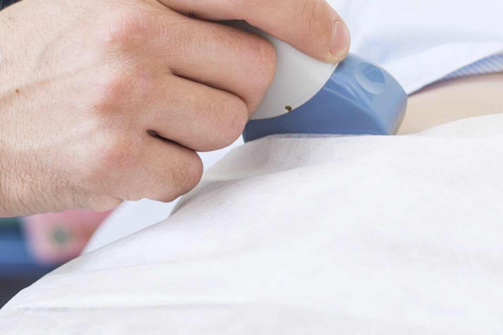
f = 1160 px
Please determine how far apart point column 300, row 105 and the blue probe head at column 343, row 105 are.
A. 0.017 m B. 0.032 m
Answer: A.
Tell me how far into the scene the blue probe head sits, measured from the camera.
A. 0.779 m B. 0.434 m
Answer: B.
Give me the depth of point column 21, row 186.
A. 0.432 m B. 0.906 m C. 0.206 m D. 0.098 m
Answer: A.
Guess how far point column 263, row 41 is from the lens.
A. 0.423 m B. 0.723 m C. 1.235 m D. 0.248 m
Answer: A.
Which is farther out, point column 300, row 105 or point column 321, row 242?
A. point column 321, row 242 B. point column 300, row 105
Answer: B.
